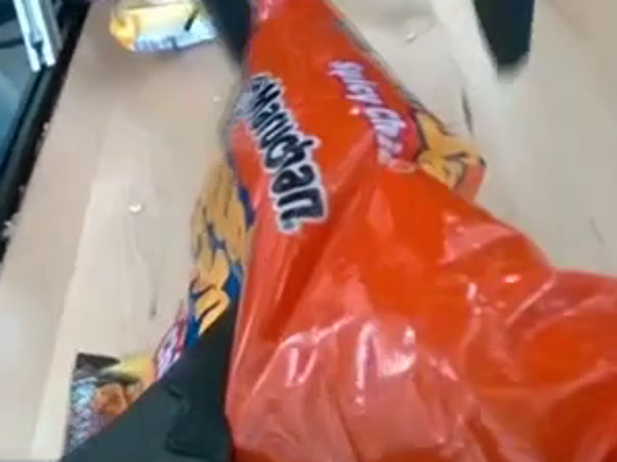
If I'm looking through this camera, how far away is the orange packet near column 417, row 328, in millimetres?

63 mm.

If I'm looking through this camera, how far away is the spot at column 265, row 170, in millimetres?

90 mm.

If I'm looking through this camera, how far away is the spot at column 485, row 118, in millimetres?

279 mm.

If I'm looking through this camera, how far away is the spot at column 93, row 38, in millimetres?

460 mm.

